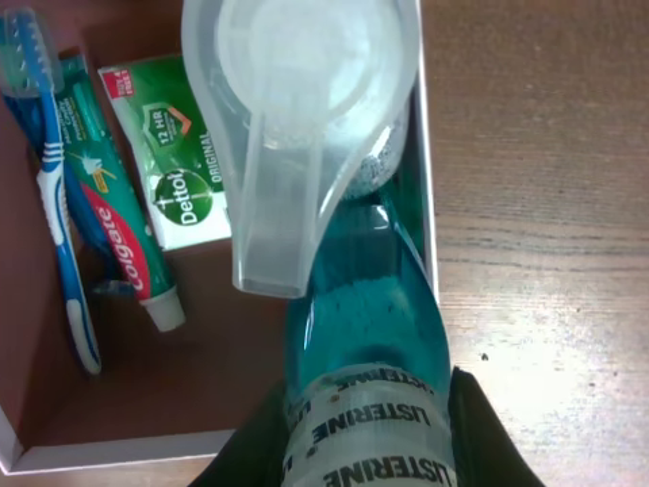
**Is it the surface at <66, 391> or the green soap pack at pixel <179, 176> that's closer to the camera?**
The green soap pack at pixel <179, 176>.

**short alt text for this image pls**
Gripper at Listerine bottle over toiletries box

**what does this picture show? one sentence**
A wrist-camera view of a gripper at a teal Listerine bottle, over an open box of toiletries on a wooden surface.

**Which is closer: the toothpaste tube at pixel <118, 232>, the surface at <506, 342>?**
The toothpaste tube at pixel <118, 232>.

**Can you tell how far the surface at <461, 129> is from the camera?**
~9 inches.

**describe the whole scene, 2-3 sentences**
An open box with a brown interior sits on a dark wood-grain surface, holding a blue and white toothbrush, a Colgate tube and a green and white Dettol pack on its left side. A teal bottle with a Listerine seal around its neck is in the foreground between the dark gripper fingers. A translucent plastic piece at the top of the view covers part of the box.

